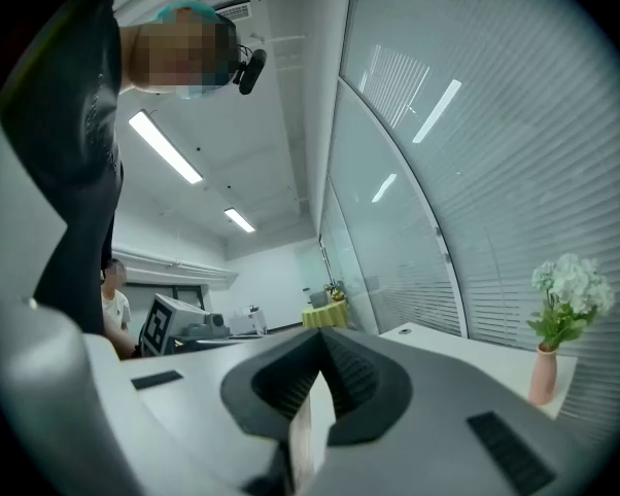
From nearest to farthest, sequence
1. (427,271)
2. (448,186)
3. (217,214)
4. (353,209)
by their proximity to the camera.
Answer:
(448,186) < (427,271) < (353,209) < (217,214)

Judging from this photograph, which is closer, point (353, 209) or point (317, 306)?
point (353, 209)

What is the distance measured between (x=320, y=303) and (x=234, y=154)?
9.269ft

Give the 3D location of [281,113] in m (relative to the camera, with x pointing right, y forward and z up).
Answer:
(-0.416, 1.774, 1.885)

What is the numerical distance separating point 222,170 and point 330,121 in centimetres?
207.9

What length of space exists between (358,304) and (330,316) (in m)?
0.51

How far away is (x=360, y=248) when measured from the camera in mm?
1432

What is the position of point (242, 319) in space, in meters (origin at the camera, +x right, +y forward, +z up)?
(-1.638, 3.413, -1.721)

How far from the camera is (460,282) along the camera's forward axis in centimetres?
42.2

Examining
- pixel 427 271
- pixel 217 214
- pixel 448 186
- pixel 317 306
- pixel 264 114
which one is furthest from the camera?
pixel 217 214

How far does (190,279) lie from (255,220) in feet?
7.40

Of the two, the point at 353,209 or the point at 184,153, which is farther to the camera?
the point at 184,153

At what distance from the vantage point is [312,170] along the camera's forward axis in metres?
2.58

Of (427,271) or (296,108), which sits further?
(296,108)

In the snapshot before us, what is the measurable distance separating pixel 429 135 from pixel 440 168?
0.417 ft

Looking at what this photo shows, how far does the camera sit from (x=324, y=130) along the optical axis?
137.8 centimetres

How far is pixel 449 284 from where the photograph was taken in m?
0.48

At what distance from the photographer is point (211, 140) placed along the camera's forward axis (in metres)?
1.80

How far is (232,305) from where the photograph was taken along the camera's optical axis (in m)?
4.02

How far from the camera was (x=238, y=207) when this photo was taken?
3374mm

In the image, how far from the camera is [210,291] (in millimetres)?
3407

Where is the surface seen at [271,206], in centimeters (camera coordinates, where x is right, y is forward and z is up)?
(-98.7, 384.4, 106.2)

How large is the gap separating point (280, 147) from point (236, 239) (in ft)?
10.14
